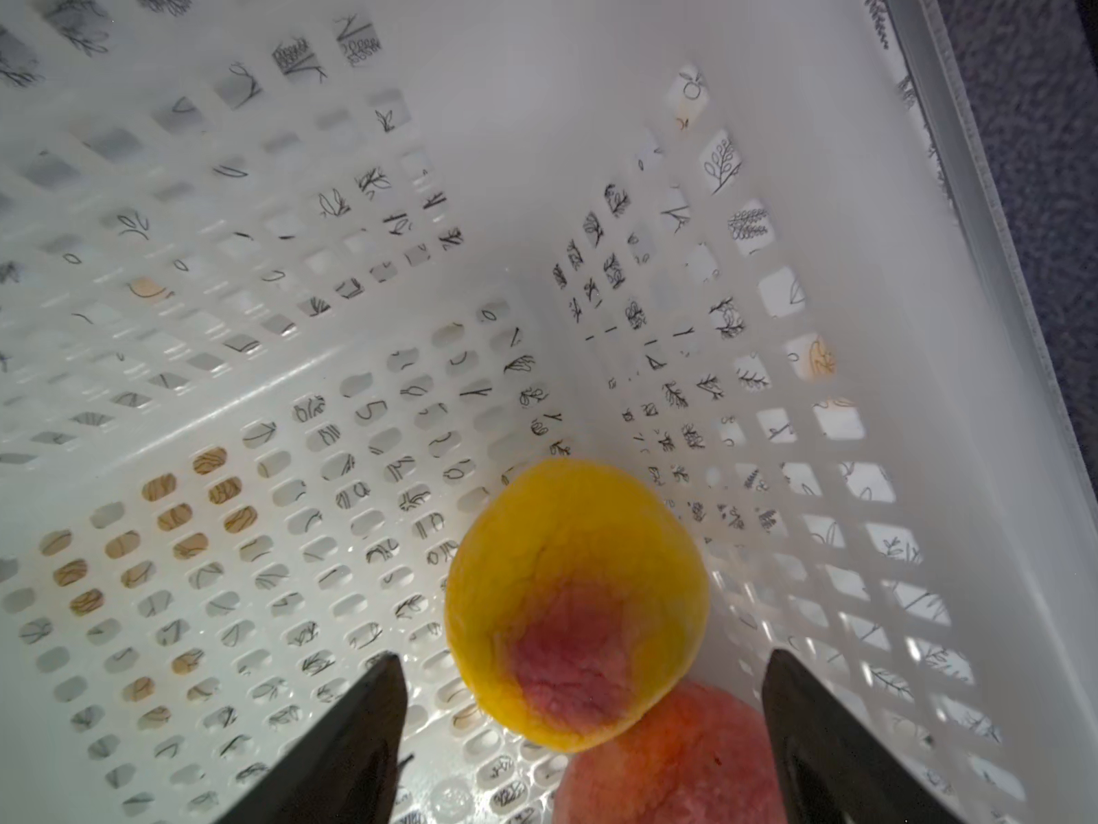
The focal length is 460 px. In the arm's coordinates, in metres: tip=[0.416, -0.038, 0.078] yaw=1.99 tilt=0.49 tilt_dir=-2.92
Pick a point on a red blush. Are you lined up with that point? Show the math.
Red blush: at (574, 599)
Where the gripper would land: (582, 676)
Gap right in the picture ≈ -0.001 m
Gap up in the picture ≈ 0.015 m
Picture right, in the arm's axes = (cos(yaw), sin(yaw)) = (cos(1.99), sin(1.99)) = (-0.407, 0.913)
Picture up, in the arm's axes = (-sin(yaw), cos(yaw)) = (-0.913, -0.407)
Move = gap right × picture right + gap up × picture up = -0.001 × (-0.407, 0.913) + 0.015 × (-0.913, -0.407) = (-0.013, -0.007) m
New position = tip + move = (0.416, -0.038) + (-0.013, -0.007) = (0.403, -0.045) m
Distance to move = √((-0.013)² + (-0.007)²) = 0.015 m
Lined up (within 0.02 m)? 0.015 < 0.02, so yes
